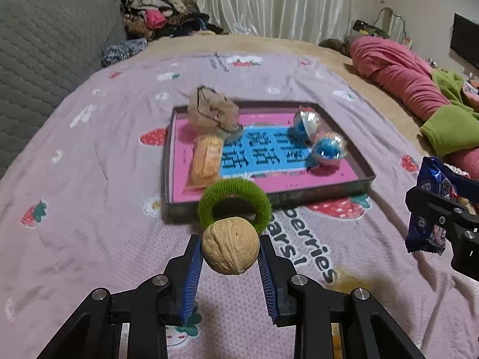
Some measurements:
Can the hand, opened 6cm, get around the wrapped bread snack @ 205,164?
yes

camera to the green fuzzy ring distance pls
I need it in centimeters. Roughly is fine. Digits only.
21

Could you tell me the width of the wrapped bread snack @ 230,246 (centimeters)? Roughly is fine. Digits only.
3

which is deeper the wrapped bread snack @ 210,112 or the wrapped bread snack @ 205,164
wrapped bread snack @ 210,112

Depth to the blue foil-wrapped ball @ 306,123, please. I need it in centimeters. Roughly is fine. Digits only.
32

